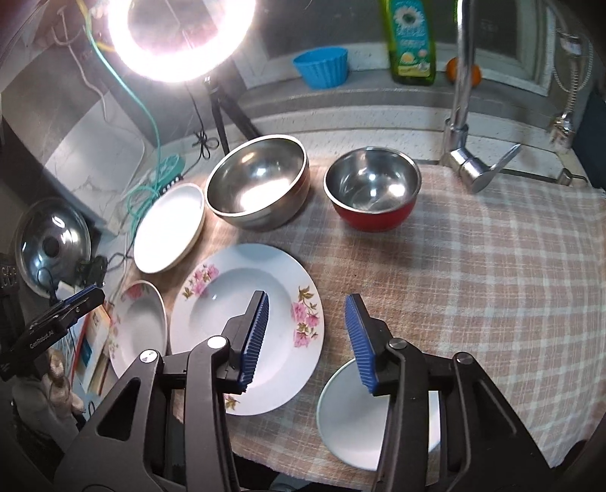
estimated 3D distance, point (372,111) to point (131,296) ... 0.55 m
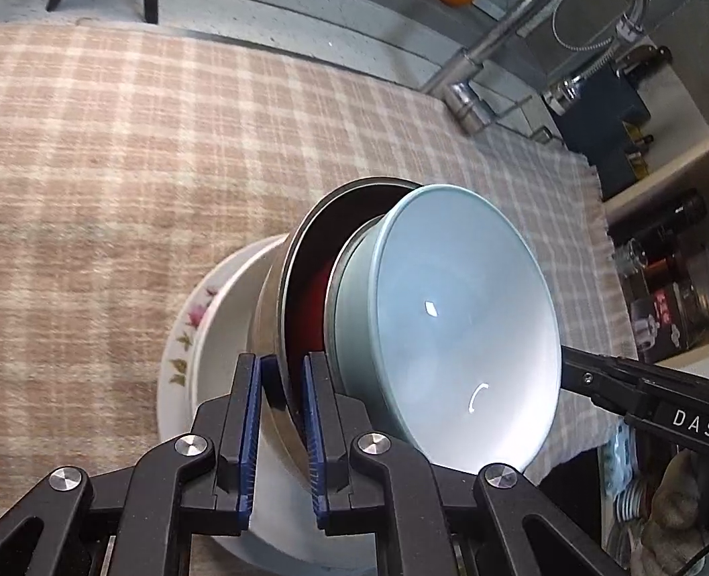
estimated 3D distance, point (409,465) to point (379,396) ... 0.03 m
